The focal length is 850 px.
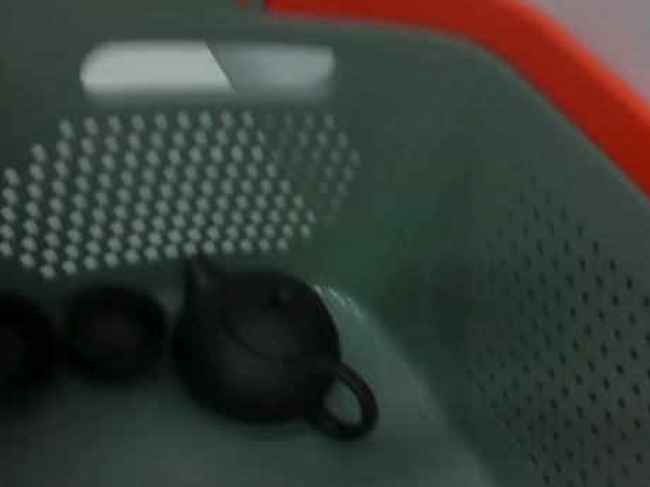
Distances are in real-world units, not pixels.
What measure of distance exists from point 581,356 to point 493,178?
8.6cm

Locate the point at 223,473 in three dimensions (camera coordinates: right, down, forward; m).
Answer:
(-0.045, 0.102, 0.379)

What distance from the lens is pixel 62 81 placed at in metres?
0.315

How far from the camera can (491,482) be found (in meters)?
0.420

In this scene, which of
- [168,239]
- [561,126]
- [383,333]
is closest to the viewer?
[561,126]

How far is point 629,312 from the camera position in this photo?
13.33 inches

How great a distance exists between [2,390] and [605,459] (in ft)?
0.826

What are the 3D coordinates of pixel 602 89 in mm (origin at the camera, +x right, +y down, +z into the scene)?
(107, -59, 335)

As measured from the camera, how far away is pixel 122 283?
1.365ft

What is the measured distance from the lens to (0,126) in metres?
0.317

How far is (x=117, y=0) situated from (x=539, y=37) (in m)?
0.170

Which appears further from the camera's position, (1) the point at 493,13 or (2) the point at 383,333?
(2) the point at 383,333

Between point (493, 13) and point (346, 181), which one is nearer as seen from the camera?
point (493, 13)

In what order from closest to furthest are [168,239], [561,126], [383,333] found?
[561,126] < [168,239] < [383,333]

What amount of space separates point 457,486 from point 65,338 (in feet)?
0.645

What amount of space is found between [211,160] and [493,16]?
137mm

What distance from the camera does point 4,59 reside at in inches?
11.60

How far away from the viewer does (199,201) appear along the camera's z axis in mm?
401

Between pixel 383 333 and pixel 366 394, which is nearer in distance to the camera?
pixel 366 394

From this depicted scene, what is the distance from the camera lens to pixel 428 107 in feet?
1.290

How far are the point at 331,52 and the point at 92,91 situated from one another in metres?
0.101

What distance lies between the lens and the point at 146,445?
0.376 meters

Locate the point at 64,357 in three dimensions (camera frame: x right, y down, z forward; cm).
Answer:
(-12.0, 5.3, 39.0)
